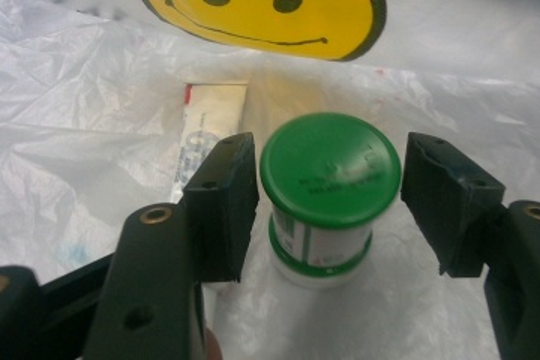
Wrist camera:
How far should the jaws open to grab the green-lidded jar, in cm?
3.4 centimetres
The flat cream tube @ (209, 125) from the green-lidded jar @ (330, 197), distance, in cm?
8.3 centimetres
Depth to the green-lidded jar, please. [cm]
8.6 centimetres
